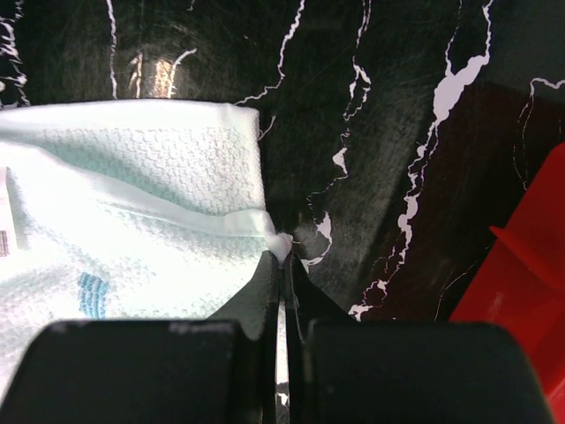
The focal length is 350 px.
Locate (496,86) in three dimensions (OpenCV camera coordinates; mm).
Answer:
(85, -52, 137)

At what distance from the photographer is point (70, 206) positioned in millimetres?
151

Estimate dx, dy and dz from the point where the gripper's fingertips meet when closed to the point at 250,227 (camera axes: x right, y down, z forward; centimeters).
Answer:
(-1.4, -1.4, 0.8)

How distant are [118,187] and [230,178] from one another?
0.049m

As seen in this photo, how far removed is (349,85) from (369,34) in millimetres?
19

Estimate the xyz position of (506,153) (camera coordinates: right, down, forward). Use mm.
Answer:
(95, -27, 148)

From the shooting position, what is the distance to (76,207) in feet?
0.493

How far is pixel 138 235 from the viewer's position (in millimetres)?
153

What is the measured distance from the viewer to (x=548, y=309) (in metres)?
0.113

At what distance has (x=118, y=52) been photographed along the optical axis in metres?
0.138

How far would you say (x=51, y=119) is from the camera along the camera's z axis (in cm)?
14.6

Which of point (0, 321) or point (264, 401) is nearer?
point (264, 401)

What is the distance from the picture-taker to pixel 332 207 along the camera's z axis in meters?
0.163

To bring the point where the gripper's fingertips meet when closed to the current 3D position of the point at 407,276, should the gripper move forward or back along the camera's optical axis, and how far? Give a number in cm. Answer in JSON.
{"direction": "forward", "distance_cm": 2.7}

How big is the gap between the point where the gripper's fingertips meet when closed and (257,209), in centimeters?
2.6

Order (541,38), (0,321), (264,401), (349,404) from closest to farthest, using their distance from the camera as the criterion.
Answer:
1. (349,404)
2. (264,401)
3. (541,38)
4. (0,321)

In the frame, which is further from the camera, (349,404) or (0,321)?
(0,321)

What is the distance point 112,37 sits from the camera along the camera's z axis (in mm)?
136

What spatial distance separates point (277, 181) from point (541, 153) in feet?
0.378

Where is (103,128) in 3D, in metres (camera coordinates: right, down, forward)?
(-0.078, -0.037, 0.147)

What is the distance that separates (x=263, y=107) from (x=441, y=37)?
7.4 centimetres

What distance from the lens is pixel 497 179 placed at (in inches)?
6.03

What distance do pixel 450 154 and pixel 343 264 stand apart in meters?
0.072

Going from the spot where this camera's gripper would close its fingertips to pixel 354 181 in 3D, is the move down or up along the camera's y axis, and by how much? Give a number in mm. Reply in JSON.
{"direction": "up", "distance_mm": 35}

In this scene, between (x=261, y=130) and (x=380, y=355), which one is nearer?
(x=380, y=355)

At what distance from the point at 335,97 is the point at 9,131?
0.140 m

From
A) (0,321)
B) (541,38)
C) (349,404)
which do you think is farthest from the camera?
(0,321)
